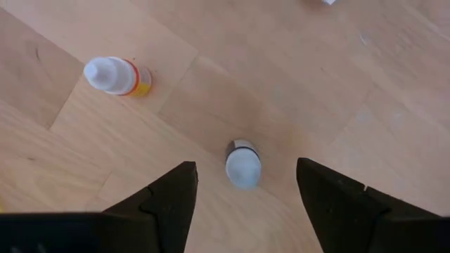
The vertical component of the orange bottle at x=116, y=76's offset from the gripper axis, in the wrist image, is 42 millimetres up.
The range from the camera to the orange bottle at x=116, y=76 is 97 millimetres.
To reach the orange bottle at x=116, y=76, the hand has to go left.
